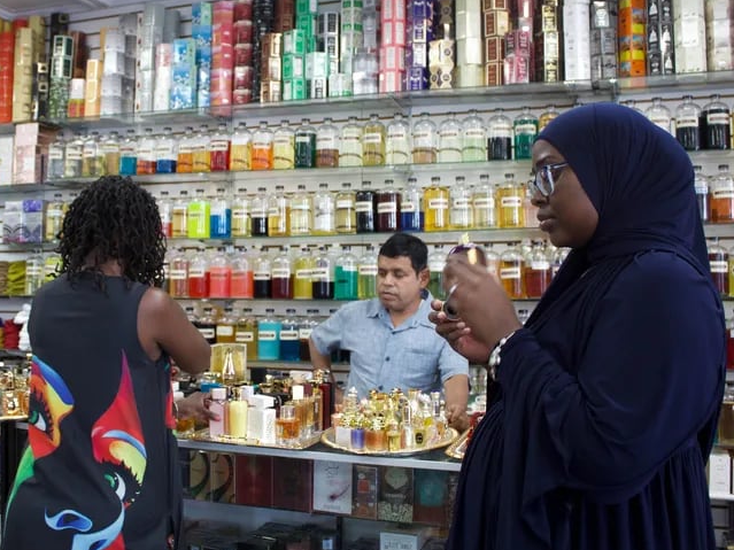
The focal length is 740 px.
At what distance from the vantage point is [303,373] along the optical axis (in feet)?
9.97

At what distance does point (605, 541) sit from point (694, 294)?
41 cm

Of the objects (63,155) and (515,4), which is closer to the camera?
(515,4)

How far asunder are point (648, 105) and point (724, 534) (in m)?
2.22

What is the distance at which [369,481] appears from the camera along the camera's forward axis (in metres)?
2.47

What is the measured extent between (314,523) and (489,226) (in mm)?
1985

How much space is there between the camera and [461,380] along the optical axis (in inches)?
135

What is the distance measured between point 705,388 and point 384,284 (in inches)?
104

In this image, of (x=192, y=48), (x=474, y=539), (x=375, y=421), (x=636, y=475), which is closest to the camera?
(x=636, y=475)

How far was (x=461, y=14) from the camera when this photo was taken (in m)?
4.11

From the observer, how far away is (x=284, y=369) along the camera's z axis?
4.41 m

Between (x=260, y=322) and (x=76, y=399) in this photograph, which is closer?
(x=76, y=399)

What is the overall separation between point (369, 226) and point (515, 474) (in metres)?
3.10

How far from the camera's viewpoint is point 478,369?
3.94 m

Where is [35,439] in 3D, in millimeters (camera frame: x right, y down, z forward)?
(-893, 442, 1980)

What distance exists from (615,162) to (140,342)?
1.29 metres

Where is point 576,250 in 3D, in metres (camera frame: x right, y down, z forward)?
(0.37, -0.04, 1.33)

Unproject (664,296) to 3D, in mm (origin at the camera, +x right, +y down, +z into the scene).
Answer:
(426, 31, 1073)

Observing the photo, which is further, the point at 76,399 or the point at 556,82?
the point at 556,82

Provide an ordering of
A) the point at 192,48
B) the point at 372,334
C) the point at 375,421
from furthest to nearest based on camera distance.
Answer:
1. the point at 192,48
2. the point at 372,334
3. the point at 375,421

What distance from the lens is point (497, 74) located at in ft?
13.3

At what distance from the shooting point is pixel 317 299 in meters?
4.30

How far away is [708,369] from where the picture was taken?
1.07 m
